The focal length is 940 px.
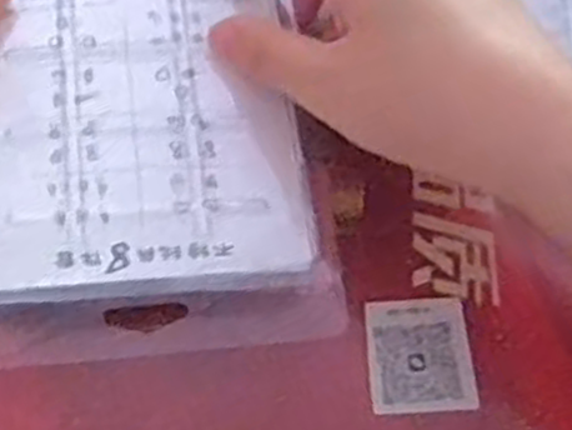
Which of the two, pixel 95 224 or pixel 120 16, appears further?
pixel 120 16

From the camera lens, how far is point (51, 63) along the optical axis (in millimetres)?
333

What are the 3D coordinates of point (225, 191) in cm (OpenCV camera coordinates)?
(-2.1, -0.8, 31.9)

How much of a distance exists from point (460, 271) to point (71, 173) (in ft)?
0.463

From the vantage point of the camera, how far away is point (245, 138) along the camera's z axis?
0.328 meters

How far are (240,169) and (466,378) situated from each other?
0.341 ft

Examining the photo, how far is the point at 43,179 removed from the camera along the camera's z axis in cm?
31.2

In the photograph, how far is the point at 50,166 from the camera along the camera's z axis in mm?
314

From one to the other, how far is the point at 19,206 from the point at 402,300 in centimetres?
13.7

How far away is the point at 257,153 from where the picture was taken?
1.068ft

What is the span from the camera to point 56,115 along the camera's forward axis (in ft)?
1.063

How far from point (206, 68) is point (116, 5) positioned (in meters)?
0.044

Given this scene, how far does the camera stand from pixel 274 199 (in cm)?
31.9

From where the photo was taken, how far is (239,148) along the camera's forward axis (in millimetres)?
327

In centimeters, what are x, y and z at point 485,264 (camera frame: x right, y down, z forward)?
(7.0, 1.8, 34.5)

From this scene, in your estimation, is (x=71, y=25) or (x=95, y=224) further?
(x=71, y=25)

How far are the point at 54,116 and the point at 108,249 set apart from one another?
54 mm

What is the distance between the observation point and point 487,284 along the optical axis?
343 millimetres

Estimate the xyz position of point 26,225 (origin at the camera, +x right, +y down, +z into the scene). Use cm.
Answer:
(-8.5, 0.3, 30.3)

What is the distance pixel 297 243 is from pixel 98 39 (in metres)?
0.107
